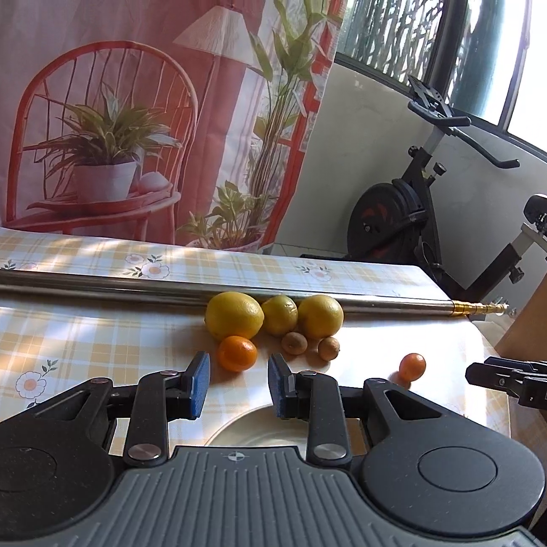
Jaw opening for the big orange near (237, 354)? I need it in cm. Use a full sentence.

To fit around the big orange near (237, 354), the fingers should spread 3.9 cm.

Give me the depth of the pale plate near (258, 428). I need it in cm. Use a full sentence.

The camera is separated from the pale plate near (258, 428) by 24.9 cm.

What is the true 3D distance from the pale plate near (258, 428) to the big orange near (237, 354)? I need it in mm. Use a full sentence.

A straight line from the pale plate near (258, 428) to the big orange near (237, 354) would be 77 mm long.

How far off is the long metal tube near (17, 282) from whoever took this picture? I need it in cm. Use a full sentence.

The range from the camera to the long metal tube near (17, 282) is 30.6 cm.

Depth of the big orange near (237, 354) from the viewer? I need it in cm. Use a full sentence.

The big orange near (237, 354) is at a depth of 30.0 cm.

